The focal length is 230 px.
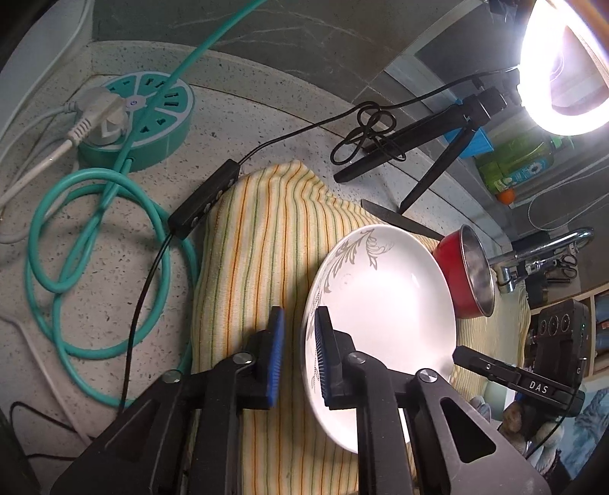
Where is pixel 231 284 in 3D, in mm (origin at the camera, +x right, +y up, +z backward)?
(-39, -18, -130)

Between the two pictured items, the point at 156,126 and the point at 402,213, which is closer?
the point at 156,126

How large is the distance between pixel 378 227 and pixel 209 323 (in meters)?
0.14

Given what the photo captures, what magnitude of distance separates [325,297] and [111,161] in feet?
0.62

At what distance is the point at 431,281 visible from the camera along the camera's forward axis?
0.665ft

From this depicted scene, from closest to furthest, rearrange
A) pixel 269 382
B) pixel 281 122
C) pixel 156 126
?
pixel 269 382, pixel 156 126, pixel 281 122

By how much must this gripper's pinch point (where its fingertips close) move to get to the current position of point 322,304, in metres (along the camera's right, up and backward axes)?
(0.015, 0.000, -0.023)

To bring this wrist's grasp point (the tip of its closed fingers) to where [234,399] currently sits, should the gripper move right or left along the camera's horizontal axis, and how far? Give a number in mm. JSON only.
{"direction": "left", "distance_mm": 20}

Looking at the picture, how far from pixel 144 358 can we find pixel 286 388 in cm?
9.9

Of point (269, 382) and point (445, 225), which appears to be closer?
point (269, 382)

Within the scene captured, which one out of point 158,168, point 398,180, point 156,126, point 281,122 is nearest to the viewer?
point 156,126

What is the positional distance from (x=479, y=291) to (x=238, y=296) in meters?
0.29

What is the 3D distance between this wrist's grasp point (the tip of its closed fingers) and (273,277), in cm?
3.2

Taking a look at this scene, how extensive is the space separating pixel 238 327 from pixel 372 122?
187 millimetres

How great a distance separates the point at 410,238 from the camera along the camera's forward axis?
192 mm

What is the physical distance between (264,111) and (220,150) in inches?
3.56

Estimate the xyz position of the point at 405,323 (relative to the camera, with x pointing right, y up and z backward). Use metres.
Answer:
(0.098, -0.065, -0.194)

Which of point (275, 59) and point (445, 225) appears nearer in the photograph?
point (275, 59)

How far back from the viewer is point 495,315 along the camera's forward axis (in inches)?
13.95

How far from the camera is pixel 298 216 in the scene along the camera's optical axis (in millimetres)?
177

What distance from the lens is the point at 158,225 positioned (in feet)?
0.44

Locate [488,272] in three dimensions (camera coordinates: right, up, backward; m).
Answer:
(0.252, -0.025, -0.238)

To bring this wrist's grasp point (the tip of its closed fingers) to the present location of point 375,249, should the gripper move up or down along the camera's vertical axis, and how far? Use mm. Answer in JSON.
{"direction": "up", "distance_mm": 38}

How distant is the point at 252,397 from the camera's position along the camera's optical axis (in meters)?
0.06

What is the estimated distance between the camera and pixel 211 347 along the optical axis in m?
0.12

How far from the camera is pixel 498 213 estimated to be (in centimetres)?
45.8

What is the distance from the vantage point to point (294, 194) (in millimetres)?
186
